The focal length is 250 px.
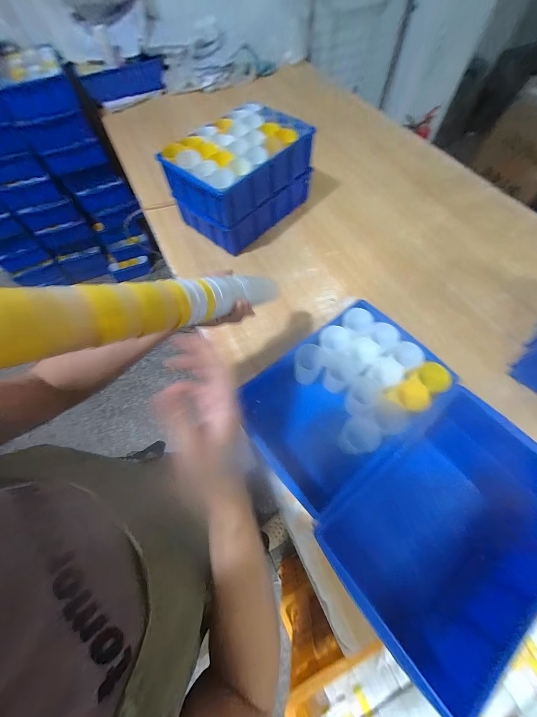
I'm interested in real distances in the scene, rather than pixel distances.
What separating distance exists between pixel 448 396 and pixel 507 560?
274 millimetres

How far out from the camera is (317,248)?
0.801 metres

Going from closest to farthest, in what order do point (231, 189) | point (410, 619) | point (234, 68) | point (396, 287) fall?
point (410, 619) < point (231, 189) < point (396, 287) < point (234, 68)

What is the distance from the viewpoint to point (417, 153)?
3.337 feet

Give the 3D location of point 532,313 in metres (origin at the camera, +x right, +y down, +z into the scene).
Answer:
(0.717, -0.122, 0.685)

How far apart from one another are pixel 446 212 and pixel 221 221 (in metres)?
0.728

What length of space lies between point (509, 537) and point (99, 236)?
6.960 feet

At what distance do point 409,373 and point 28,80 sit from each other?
1.610m

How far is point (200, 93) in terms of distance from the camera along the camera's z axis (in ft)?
4.049

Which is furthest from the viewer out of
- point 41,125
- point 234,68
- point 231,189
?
point 234,68

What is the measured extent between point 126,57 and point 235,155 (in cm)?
96.3

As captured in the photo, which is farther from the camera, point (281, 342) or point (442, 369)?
point (281, 342)

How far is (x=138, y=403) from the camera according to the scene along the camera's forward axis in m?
1.354

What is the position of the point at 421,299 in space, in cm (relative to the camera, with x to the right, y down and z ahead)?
(42.9, -16.6, 70.8)

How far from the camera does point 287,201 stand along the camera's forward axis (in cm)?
81.5

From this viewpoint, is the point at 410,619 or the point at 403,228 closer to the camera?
the point at 410,619

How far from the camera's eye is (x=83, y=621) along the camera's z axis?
17.1 centimetres

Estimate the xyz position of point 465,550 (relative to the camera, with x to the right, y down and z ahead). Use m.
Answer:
(0.351, 0.342, 0.448)

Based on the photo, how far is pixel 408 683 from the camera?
18.70 inches

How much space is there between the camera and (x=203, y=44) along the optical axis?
3.659 feet

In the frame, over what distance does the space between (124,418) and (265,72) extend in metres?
1.977

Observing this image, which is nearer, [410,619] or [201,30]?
[410,619]

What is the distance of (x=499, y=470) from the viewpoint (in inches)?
17.73
